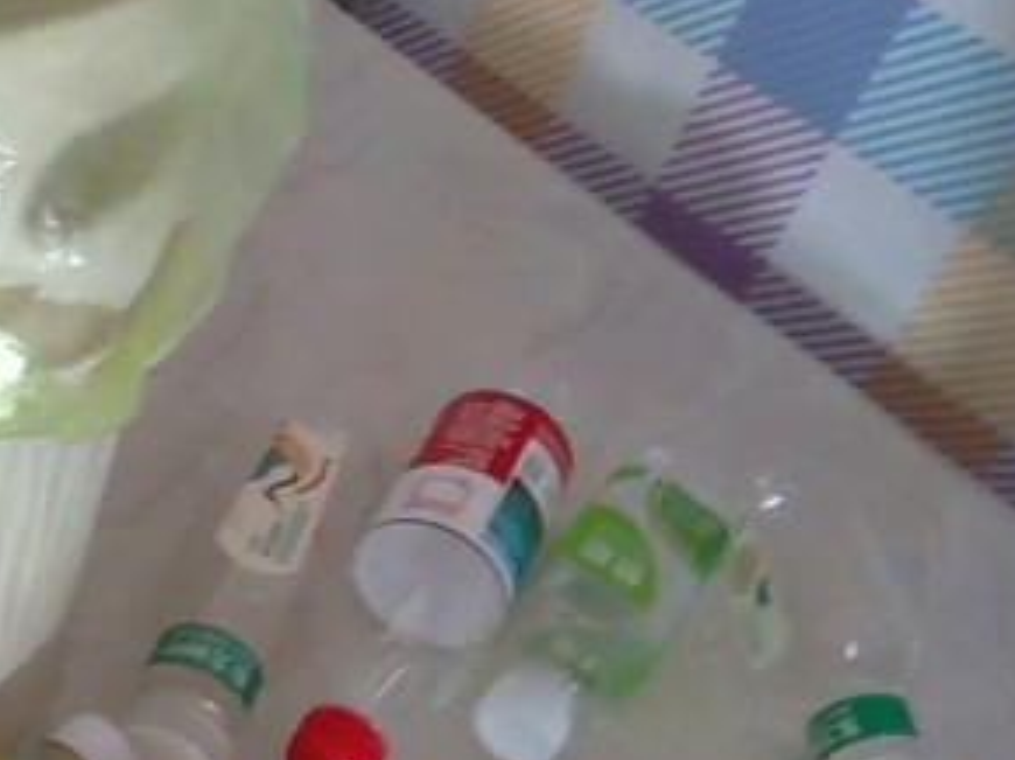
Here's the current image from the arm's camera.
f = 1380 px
### If I put my fingers on the left side of the green-label bottle at x=610, y=597, from the camera's view, are they between the green-label bottle at x=610, y=597 and the loose red cap at x=334, y=758?
(A) no
(B) yes
B

### A graduated filter darkens the photo progressively toward its bottom edge. Which of the loose red cap at x=334, y=758 or the green-label bottle at x=610, y=597 gets darkened more?
(A) the green-label bottle
(B) the loose red cap
B

